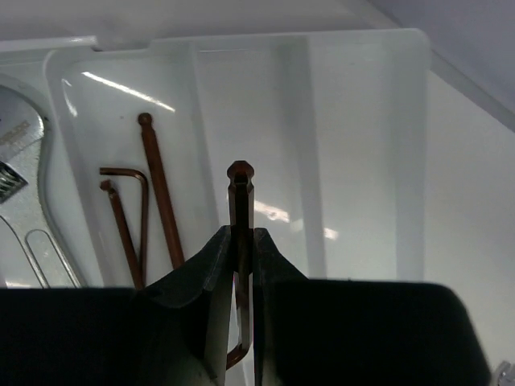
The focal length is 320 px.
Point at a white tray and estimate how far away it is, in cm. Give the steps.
Location: (323, 108)
Endpoints: (50, 161), (424, 154)
Apparent size = √((424 - 50)² + (161 - 154)²) = 374 px
Real size ≈ 31.5 cm
Distance from the camera = focal length · real size / apparent size = 320 · 31.5 / 374 = 27.0 cm
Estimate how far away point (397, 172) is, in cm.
29.9
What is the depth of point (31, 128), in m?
0.19
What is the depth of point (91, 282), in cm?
22.0
